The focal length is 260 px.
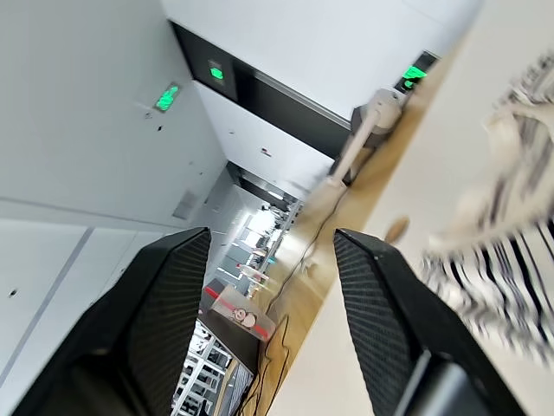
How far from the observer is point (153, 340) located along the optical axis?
0.206 feet

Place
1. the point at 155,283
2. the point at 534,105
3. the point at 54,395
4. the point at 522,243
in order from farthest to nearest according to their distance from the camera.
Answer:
the point at 534,105
the point at 522,243
the point at 155,283
the point at 54,395

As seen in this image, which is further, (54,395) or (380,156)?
(380,156)

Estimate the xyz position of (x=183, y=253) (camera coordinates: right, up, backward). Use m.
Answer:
(-0.028, -0.010, -0.079)

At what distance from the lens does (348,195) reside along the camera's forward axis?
73.2 cm

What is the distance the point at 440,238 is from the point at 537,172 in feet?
0.26

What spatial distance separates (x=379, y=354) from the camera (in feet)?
0.22

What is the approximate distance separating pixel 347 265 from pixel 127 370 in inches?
2.63

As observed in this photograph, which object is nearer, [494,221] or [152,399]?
[152,399]

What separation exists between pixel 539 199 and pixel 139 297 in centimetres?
22.7

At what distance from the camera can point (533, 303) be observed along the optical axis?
140 mm

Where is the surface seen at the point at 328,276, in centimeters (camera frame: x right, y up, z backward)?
(10.0, -10.8, -51.3)

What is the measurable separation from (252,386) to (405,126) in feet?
2.24

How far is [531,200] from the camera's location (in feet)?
0.56

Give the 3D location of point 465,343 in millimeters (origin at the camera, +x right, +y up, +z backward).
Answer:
(36, -23, -50)

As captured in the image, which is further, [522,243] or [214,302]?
[214,302]

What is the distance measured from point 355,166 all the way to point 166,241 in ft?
2.52

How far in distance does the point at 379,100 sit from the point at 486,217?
0.53 meters

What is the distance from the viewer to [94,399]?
0.166 ft

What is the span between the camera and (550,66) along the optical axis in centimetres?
23.0

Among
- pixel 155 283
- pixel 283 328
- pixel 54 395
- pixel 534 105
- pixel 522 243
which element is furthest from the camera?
pixel 283 328

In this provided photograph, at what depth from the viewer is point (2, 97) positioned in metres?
1.43

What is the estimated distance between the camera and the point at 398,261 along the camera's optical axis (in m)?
0.07
